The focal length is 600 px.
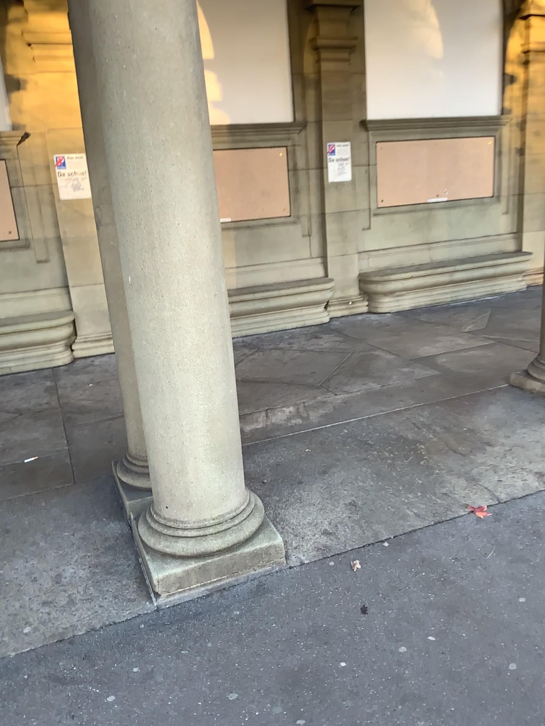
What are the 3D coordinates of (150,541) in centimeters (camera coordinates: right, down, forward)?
(-51, 79, 254)

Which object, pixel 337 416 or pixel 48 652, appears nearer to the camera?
pixel 48 652

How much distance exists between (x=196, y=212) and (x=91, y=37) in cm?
71

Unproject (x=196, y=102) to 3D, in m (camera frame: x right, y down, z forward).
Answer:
(-0.27, -0.92, 2.18)

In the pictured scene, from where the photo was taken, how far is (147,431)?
252cm

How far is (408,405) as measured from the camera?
4250mm

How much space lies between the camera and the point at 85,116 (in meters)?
2.28

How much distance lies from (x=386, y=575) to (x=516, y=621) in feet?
1.69

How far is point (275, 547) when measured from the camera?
8.54ft

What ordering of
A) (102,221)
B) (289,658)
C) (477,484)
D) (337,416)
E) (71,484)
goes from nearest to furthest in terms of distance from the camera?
1. (289,658)
2. (102,221)
3. (477,484)
4. (71,484)
5. (337,416)

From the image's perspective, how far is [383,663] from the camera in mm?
2047

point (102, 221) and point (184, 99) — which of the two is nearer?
point (184, 99)

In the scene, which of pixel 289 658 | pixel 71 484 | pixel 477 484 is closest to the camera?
pixel 289 658

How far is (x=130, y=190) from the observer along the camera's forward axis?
2191mm

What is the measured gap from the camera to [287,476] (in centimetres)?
338

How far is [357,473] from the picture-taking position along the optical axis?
3.35 metres

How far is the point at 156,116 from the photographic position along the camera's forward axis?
6.91 feet

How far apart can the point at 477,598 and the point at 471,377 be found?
8.52ft

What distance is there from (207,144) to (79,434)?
255cm

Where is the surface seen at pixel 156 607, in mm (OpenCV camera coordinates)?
(-458, 1002, 2391)

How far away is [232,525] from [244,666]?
62 cm

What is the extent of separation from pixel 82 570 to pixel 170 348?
1110 millimetres

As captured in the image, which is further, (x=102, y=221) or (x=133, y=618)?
(x=102, y=221)
